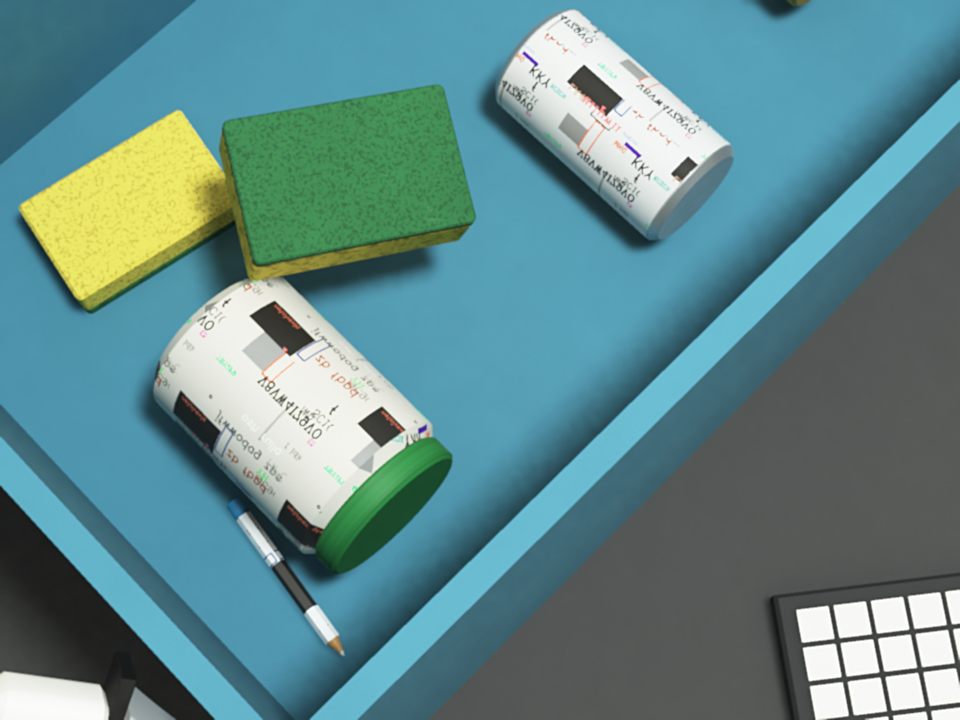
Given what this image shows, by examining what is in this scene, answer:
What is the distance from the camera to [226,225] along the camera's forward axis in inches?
33.66

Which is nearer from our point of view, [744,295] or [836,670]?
[744,295]

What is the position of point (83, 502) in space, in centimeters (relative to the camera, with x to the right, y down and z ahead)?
(-18.8, 6.8, 73.7)

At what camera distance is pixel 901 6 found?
0.897 meters

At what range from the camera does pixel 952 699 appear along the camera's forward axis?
0.767 metres

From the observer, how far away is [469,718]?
0.783 metres

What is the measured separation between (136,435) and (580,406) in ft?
0.777

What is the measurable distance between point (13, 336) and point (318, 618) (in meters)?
0.230

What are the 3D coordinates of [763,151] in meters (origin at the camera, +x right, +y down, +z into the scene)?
(0.159, -0.117, 0.871)

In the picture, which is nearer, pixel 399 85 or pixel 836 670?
pixel 836 670

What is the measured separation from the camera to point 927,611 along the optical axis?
78.0cm

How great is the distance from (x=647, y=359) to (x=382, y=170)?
185mm

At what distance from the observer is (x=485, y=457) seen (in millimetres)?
820

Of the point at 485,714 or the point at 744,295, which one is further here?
the point at 485,714

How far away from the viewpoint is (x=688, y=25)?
89.5 centimetres

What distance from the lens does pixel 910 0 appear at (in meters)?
0.898

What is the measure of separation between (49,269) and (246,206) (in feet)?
0.576
